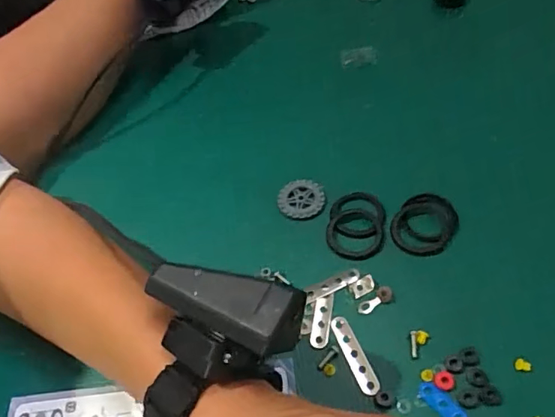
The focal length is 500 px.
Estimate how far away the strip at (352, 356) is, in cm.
29.7
